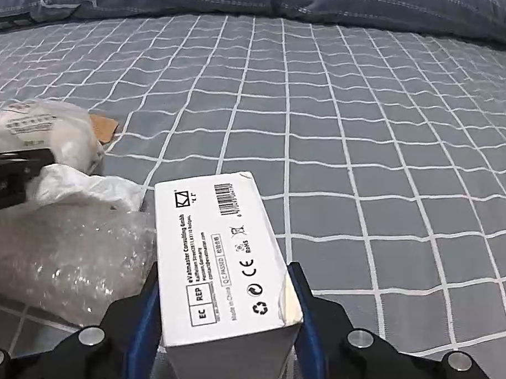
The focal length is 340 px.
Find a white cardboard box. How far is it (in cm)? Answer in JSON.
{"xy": [221, 261], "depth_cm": 10.4}
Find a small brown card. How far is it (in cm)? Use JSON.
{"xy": [104, 126], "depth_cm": 29.8}
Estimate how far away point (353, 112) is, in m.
0.322
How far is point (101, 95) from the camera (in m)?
0.358
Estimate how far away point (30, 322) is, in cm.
16.2
